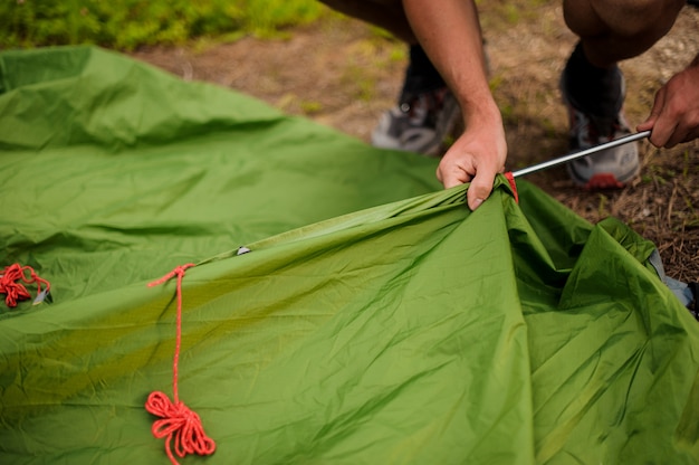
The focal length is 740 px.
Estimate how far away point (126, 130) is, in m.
1.02
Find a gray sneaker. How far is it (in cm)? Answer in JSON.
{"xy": [603, 160], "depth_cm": 96.7}
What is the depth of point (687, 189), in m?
0.95
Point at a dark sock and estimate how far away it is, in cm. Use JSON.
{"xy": [592, 86], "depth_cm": 96.2}
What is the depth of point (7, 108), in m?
0.98
